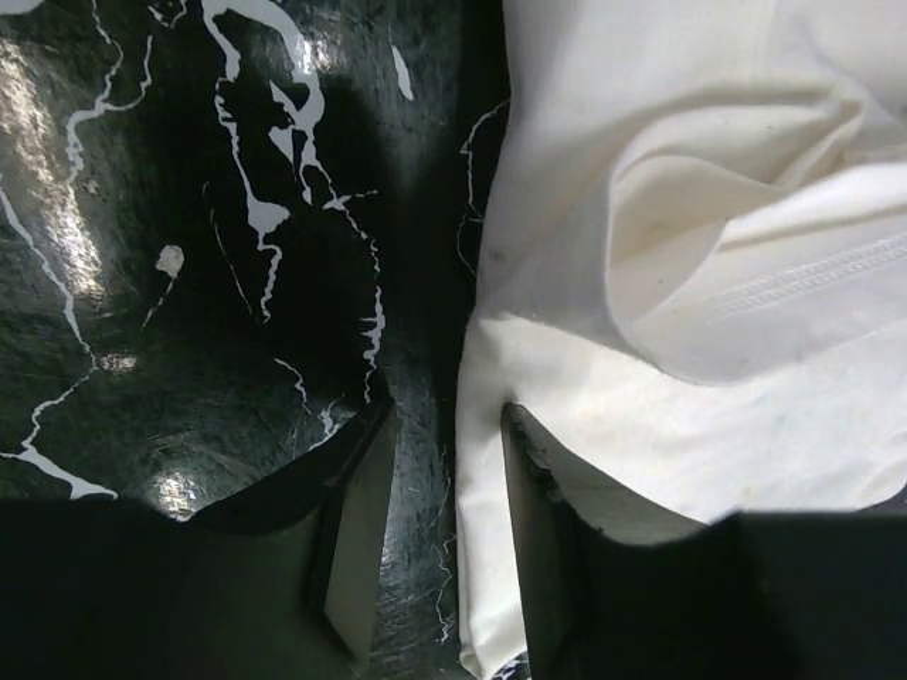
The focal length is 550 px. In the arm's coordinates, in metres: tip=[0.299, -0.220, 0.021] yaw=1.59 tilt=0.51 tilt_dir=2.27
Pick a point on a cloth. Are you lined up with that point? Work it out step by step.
Cloth: at (690, 305)
Going straight down, the gripper lands at: (435, 396)
Offset right in the picture: about 0.059 m
Offset up in the picture: about 0.031 m
Picture right, in the arm's axes = (cos(yaw), sin(yaw)) = (cos(1.59), sin(1.59)) = (-0.019, 1.000)
Picture up, in the arm's axes = (-sin(yaw), cos(yaw)) = (-1.000, -0.019)
Move = offset right * picture right + offset up * picture up = 0.059 * (-0.019, 1.000) + 0.031 * (-1.000, -0.019) = (-0.032, 0.058) m
New position = tip + move = (0.299, -0.220) + (-0.032, 0.058) = (0.267, -0.162) m
Length of the move = sqrt((-0.032)^2 + 0.058^2) = 0.066 m
Lined up (within 0.02 m)? 0.066 >= 0.02, so no
